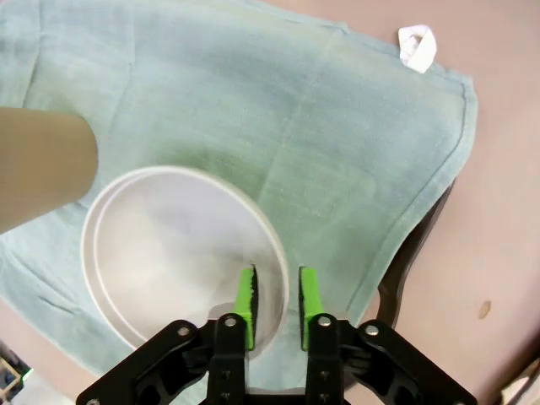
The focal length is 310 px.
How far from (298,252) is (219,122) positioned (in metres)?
0.091

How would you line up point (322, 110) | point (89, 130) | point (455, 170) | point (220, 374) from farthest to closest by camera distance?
point (89, 130) > point (322, 110) > point (455, 170) > point (220, 374)

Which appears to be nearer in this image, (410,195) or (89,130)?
(410,195)

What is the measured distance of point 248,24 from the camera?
0.491 ft

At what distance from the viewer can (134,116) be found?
18.0 centimetres

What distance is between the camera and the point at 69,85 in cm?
18.2

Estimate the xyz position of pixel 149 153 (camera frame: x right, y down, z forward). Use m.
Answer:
(-0.079, -0.036, 0.184)

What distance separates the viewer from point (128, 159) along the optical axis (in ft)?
0.609

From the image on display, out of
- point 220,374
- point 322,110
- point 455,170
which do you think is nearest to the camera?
point 220,374

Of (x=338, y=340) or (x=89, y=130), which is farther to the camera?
(x=89, y=130)

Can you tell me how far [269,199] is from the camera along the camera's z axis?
0.180m

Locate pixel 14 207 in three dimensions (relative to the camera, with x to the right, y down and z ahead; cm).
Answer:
(-13.3, -0.1, 11.7)

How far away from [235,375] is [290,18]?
0.180 metres

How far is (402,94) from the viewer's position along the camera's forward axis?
139 millimetres

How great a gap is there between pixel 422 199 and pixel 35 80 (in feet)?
0.984

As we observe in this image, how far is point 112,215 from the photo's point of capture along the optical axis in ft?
0.511

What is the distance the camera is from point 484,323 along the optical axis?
18.3 cm

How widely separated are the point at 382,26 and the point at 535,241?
18.3 centimetres

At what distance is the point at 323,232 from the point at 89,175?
0.528 ft

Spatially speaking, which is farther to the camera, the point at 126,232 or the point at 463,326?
the point at 463,326

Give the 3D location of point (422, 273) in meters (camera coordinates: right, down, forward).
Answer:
(0.097, 0.042, 0.181)

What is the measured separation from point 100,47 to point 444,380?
262 mm

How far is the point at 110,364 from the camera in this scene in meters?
0.219
